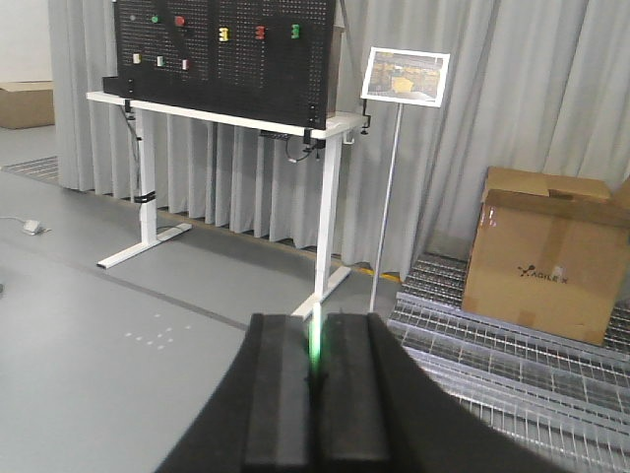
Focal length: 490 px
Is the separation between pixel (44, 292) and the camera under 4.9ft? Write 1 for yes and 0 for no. 0
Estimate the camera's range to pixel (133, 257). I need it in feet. 8.3
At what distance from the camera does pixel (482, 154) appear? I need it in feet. 7.5
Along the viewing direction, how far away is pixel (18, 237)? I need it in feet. 8.7
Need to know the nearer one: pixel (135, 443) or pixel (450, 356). pixel (135, 443)
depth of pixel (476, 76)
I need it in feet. 7.2
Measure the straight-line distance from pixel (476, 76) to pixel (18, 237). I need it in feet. 8.1
